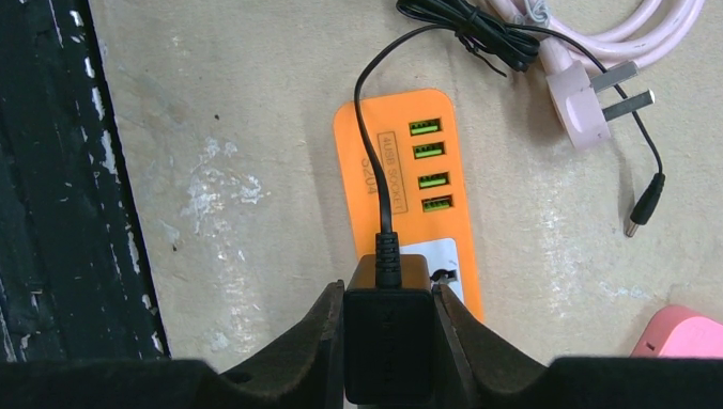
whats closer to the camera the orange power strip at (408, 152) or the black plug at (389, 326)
The black plug
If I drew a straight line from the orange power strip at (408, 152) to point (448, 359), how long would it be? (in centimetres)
11.2 cm
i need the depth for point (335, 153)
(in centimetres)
21.6 cm
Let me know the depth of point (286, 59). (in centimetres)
20.9 cm
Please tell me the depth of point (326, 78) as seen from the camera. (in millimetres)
211 mm
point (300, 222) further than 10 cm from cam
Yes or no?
Yes
